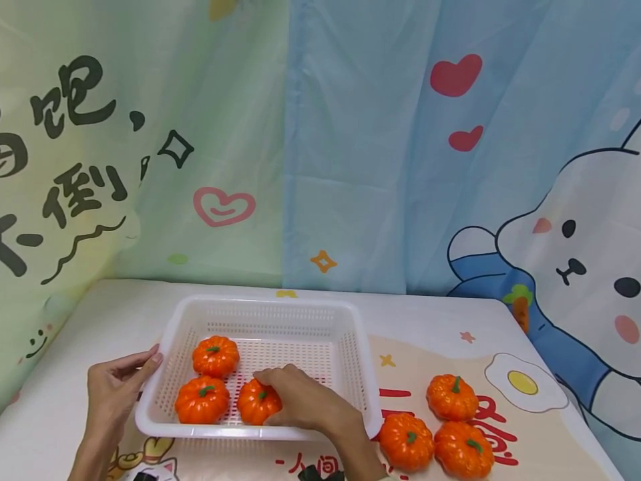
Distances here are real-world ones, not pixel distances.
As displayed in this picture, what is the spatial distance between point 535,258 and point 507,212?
0.162m

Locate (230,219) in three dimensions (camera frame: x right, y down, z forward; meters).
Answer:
(-0.190, -0.049, 0.685)

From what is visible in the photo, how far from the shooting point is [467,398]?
1.889ft

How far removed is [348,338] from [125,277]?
21.84 inches

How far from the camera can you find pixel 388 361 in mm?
672

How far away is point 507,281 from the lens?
0.824 metres

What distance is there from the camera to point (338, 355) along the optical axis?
640 mm

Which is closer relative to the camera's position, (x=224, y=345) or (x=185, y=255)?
(x=224, y=345)

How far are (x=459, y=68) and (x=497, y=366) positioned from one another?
623mm

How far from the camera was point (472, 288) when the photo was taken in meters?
0.871

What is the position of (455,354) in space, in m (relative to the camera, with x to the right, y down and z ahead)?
(0.281, 0.265, 0.711)

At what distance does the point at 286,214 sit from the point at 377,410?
41.2cm

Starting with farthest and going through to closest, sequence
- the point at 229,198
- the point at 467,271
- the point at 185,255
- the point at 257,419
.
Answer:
1. the point at 467,271
2. the point at 185,255
3. the point at 229,198
4. the point at 257,419

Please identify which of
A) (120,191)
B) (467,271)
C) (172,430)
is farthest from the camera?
(467,271)

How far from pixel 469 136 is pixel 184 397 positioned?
0.669m

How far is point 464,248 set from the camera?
2.557 feet

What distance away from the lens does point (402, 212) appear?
65.2 centimetres

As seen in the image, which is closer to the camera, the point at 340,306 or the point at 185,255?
the point at 340,306

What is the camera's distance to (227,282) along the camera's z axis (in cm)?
79.7

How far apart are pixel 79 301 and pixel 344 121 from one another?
675 millimetres

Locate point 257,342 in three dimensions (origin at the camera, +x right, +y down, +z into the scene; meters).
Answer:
(-0.129, 0.232, 0.668)

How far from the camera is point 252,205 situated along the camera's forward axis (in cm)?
66.5

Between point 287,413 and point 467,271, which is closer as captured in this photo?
point 287,413
